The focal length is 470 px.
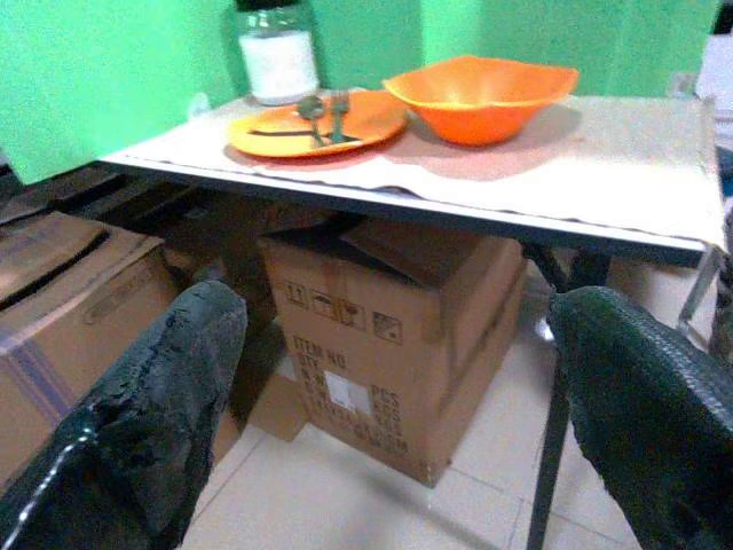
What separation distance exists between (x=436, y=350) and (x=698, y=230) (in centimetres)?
40.1

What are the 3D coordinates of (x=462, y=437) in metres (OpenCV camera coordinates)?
(0.197, 0.340, 0.950)

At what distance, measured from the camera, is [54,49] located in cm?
53.9

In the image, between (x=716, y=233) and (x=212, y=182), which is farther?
(x=212, y=182)

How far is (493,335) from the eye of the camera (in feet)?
3.014

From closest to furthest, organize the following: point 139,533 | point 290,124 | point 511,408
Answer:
point 139,533 < point 290,124 < point 511,408

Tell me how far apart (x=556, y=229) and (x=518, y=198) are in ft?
0.179

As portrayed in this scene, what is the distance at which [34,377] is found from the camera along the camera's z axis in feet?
1.988

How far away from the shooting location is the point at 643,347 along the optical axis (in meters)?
0.071

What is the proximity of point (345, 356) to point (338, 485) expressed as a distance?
28.8 cm

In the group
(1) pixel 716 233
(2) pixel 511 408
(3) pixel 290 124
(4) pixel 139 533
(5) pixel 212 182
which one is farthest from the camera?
(2) pixel 511 408

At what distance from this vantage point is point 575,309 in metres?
0.088

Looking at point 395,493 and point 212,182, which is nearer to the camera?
point 212,182

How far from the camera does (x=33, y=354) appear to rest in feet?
1.968

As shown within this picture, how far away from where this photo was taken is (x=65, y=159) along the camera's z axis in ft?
1.888

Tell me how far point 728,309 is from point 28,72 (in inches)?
37.41

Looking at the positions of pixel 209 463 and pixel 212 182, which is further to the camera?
pixel 212 182

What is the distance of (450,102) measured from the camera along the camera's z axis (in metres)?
0.548

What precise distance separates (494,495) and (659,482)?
901mm

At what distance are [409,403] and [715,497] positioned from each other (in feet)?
2.408

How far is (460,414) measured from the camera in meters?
0.893

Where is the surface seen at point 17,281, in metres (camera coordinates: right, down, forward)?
(-0.545, 0.016, 0.724)

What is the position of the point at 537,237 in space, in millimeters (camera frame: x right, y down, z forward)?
(130, -25, 350)
